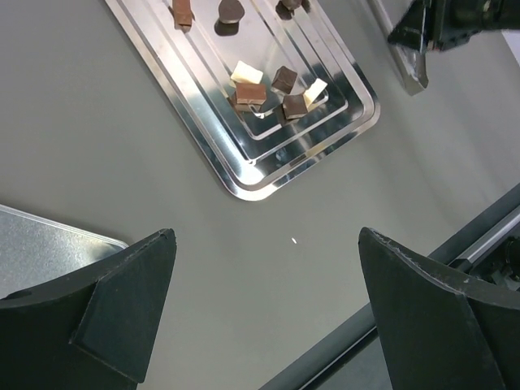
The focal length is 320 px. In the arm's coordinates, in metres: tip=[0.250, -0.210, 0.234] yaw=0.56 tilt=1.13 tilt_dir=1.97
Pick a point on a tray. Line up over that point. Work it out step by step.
Tray: pixel (257, 152)
Going straight down, the gripper lands at: (206, 255)
Offset right in the image ≈ 0.056 m
Offset up in the image ≈ 0.124 m
Image right, in the arm's axes = (cos(yaw), sin(yaw)) = (cos(0.56), sin(0.56)) = (0.847, 0.531)
Image up, in the arm's axes = (-sin(yaw), cos(yaw)) = (-0.531, 0.847)
Move = offset right * image right + offset up * image up = 0.056 * (0.847, 0.531) + 0.124 * (-0.531, 0.847) = (-0.018, 0.135) m
Goal = tip + move = (0.250, -0.210) + (-0.018, 0.135) = (0.232, -0.075) m
Distance to move = sqrt((-0.018)^2 + 0.135^2) = 0.136 m
Already lined up (within 0.02 m)? 0.136 >= 0.02, so no
